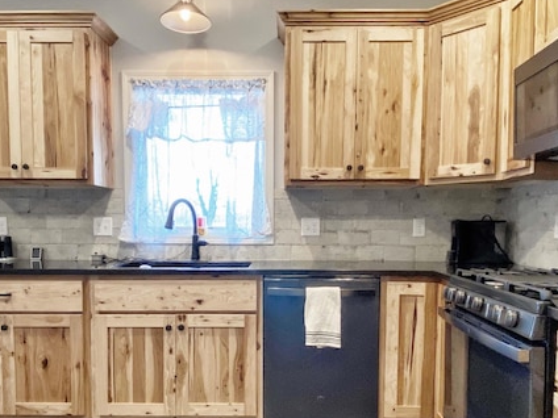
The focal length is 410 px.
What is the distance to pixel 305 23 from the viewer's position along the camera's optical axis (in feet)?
7.81

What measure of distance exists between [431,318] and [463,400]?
51 centimetres

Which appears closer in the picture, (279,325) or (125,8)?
(279,325)

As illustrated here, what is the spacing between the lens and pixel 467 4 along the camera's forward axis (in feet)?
7.43

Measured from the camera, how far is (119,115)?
269 cm

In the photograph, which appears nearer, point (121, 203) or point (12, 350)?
point (12, 350)

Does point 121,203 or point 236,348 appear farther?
point 121,203

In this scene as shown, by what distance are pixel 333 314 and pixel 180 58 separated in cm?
188

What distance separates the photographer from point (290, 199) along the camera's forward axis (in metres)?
2.71

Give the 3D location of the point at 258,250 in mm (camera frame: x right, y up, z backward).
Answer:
(-138, -279, -2696)

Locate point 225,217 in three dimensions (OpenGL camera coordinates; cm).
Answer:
(-36, -6, -271)

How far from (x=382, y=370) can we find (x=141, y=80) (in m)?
2.29

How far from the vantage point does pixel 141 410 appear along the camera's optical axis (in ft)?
6.98

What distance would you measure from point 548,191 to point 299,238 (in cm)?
141

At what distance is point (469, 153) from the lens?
2248mm

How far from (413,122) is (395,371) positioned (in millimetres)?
1385

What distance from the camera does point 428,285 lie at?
7.22 ft

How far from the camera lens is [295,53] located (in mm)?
2390

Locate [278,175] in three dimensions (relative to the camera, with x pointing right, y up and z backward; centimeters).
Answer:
(-1, 21, -271)

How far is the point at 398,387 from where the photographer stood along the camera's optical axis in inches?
86.1

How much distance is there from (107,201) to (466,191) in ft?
7.70
